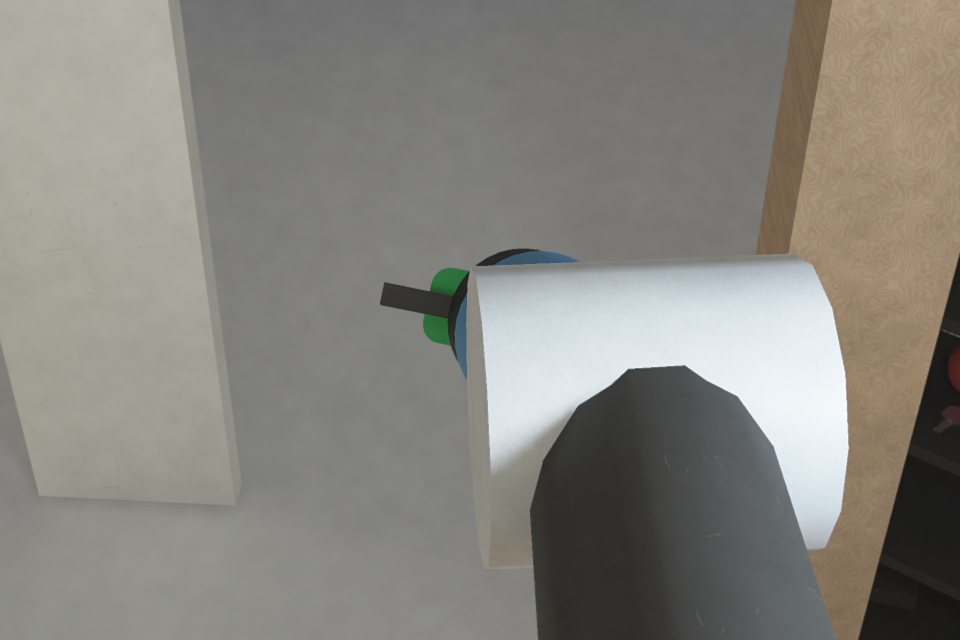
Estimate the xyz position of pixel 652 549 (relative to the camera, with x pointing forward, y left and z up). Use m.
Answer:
(0.316, -0.038, -0.051)

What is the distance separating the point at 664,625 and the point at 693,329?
0.361 ft

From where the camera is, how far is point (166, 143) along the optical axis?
1.606m

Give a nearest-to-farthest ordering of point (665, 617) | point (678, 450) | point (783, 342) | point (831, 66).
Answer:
point (665, 617)
point (678, 450)
point (783, 342)
point (831, 66)

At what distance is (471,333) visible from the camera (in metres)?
0.429

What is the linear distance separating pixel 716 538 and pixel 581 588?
32 millimetres

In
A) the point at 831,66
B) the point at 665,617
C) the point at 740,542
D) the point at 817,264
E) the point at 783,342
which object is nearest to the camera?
the point at 665,617

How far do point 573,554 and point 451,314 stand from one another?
25.5cm

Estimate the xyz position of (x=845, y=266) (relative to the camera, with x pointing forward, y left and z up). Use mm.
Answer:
(1078, -277, 41)

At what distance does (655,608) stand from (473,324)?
0.137 meters

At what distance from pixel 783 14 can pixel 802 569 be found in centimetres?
303.2

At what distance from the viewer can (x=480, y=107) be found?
2.852m

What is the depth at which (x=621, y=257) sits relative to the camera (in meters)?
2.442

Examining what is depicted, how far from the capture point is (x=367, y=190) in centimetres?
260.3

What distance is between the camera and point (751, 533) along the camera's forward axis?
1.064 ft

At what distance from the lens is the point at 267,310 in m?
2.313

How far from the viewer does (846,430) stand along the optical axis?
0.381 meters

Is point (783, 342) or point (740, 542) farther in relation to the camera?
point (783, 342)

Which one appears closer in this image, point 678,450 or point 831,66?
point 678,450

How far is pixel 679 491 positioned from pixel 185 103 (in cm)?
134.2

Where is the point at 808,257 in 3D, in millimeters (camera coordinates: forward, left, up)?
(1075, -249, 47)

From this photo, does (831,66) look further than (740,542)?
Yes

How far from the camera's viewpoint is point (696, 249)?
8.080 ft
